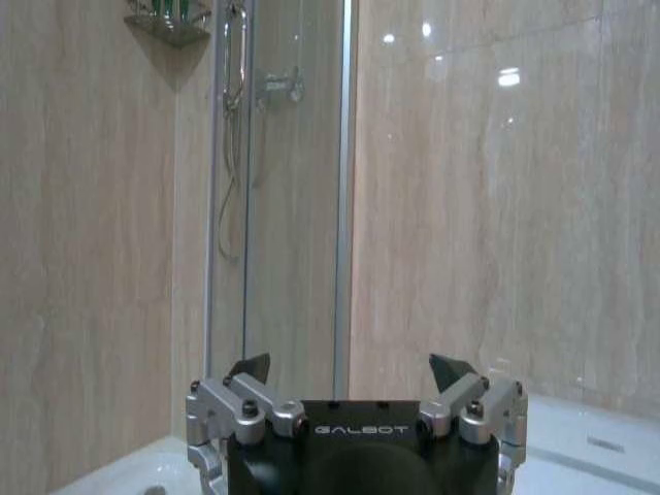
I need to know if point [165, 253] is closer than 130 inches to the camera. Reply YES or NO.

YES.

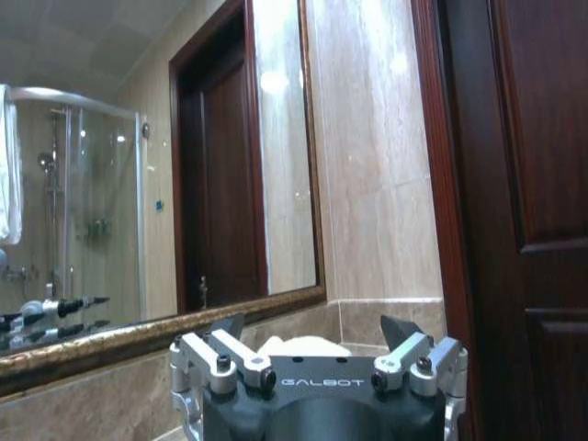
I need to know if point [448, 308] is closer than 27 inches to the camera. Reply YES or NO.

NO.

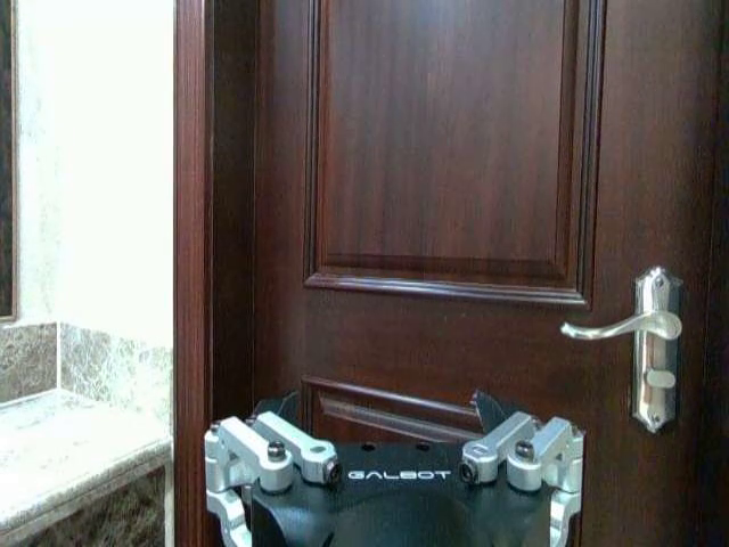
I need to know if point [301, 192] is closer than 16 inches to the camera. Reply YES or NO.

NO.

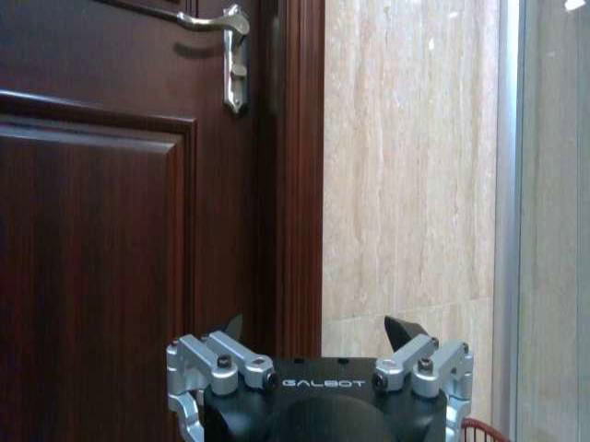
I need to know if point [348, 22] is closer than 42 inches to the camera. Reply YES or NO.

YES.

